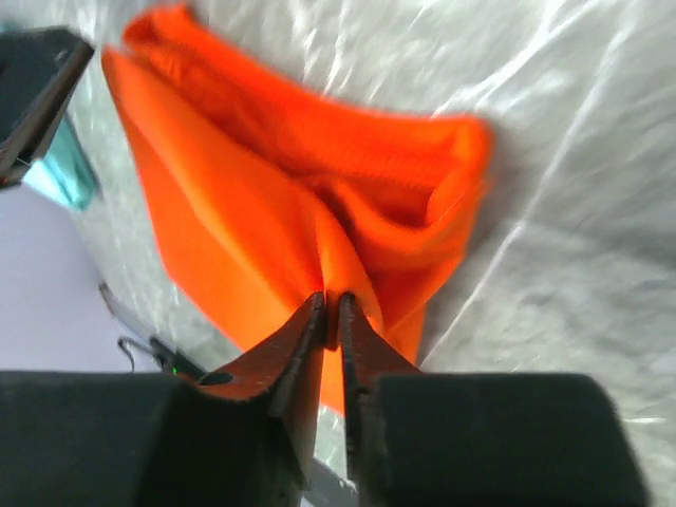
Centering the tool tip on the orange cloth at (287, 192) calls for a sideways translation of 2 cm to the left.
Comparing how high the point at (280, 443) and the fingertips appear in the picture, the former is lower.
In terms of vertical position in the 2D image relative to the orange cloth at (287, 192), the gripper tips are further down.
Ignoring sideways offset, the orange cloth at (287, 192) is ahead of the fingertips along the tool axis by 5 cm.
